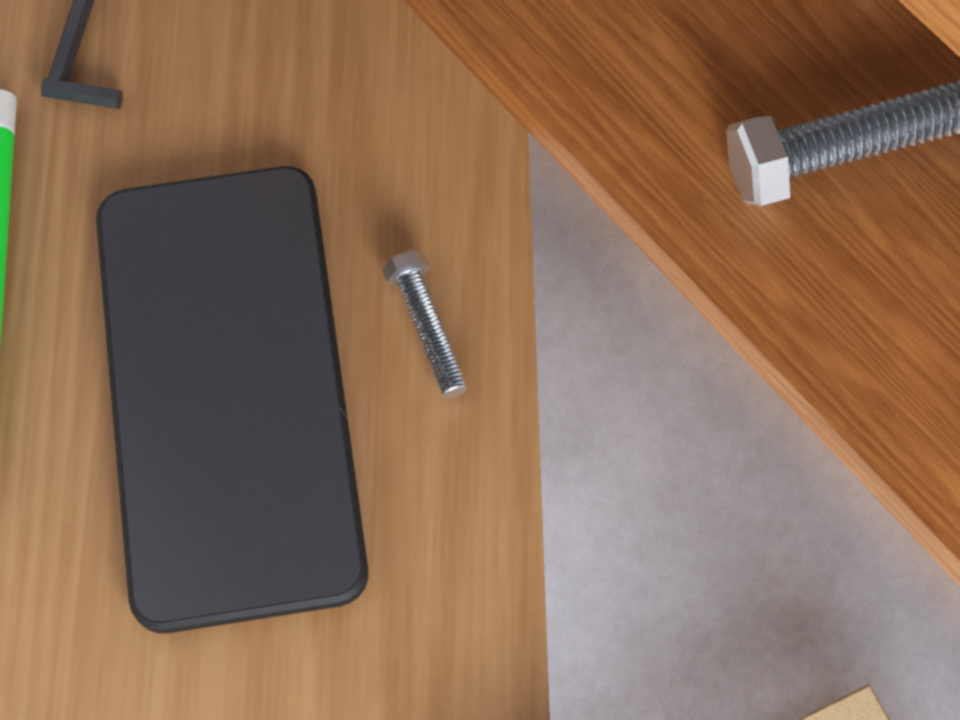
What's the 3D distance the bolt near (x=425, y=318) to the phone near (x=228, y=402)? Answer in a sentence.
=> The estimated distance from the phone near (x=228, y=402) to the bolt near (x=425, y=318) is 2.5 in.
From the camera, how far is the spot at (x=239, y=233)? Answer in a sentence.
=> From the lens, the spot at (x=239, y=233) is about 22.0 in away.
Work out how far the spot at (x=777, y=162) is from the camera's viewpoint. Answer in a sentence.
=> Relative to the camera, the spot at (x=777, y=162) sits at a depth of 21.0 in.
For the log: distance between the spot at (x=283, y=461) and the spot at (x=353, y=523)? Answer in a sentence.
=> In the real scene, the spot at (x=283, y=461) and the spot at (x=353, y=523) are separated by 1.1 in, point to point.
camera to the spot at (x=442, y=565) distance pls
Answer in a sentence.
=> From the lens, the spot at (x=442, y=565) is about 20.7 in away.
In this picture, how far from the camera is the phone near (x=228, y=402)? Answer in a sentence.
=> The phone near (x=228, y=402) appears at a camera distance of 21.2 in.
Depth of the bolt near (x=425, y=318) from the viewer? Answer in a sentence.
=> The bolt near (x=425, y=318) is at a depth of 21.5 in.
